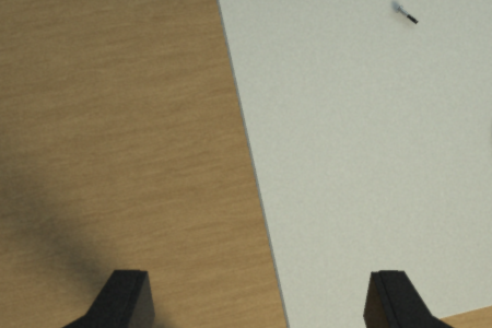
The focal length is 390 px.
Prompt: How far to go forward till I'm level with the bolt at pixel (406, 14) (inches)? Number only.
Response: 11.9

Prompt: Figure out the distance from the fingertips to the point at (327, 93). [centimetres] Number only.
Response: 27.3

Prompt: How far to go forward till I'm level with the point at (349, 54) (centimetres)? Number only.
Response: 28.5

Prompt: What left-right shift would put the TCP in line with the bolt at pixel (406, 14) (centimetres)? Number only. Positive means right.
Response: +13.4

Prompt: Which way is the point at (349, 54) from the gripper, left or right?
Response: right

